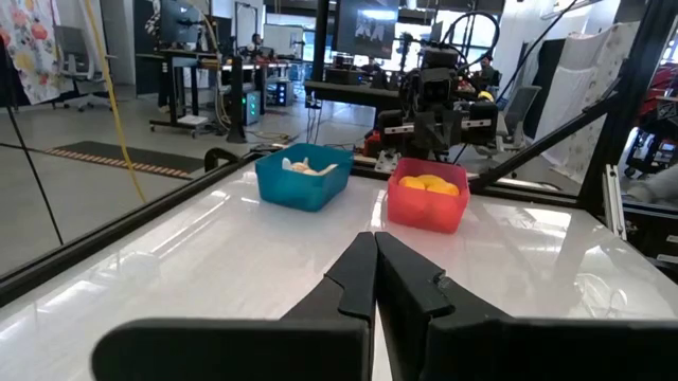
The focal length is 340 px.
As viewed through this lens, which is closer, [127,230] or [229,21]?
[127,230]

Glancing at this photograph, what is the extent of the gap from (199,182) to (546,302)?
0.547 m

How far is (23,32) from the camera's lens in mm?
3385

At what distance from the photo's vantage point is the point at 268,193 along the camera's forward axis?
575mm

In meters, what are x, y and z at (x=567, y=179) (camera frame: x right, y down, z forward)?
(2.154, -0.140, 3.257)

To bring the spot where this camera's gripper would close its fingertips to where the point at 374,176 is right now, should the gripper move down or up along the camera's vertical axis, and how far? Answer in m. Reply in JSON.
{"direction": "up", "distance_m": 0.058}

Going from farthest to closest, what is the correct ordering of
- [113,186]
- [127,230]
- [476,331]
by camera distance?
[113,186] > [127,230] > [476,331]

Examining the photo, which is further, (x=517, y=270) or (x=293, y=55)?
(x=293, y=55)

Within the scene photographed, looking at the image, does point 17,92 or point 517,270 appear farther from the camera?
point 17,92

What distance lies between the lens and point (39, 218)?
1.913m

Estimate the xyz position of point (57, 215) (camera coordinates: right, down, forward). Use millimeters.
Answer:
(-1644, 124, 1967)

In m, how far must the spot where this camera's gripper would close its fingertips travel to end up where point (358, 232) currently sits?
0.408

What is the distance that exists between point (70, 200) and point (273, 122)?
246.6 centimetres

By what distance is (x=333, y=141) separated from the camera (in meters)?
3.638

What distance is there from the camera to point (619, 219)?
24.21 inches

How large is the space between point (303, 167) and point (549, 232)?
0.436 m

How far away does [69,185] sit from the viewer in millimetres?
2340

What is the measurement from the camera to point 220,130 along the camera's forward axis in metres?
4.005

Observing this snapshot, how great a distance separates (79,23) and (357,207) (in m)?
4.998

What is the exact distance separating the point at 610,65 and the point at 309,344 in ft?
14.445

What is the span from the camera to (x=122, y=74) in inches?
189.79

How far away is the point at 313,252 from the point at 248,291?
0.357 feet

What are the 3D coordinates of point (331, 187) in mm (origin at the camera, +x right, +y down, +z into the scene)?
(-19, -11, 596)

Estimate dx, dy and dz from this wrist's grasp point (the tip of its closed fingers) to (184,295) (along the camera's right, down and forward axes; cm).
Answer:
(-16.9, 8.4, 23.7)

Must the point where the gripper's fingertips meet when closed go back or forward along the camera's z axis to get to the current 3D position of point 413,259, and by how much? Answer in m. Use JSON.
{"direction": "back", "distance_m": 0.026}

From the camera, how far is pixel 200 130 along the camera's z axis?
3.949 metres

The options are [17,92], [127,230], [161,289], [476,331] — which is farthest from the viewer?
[17,92]
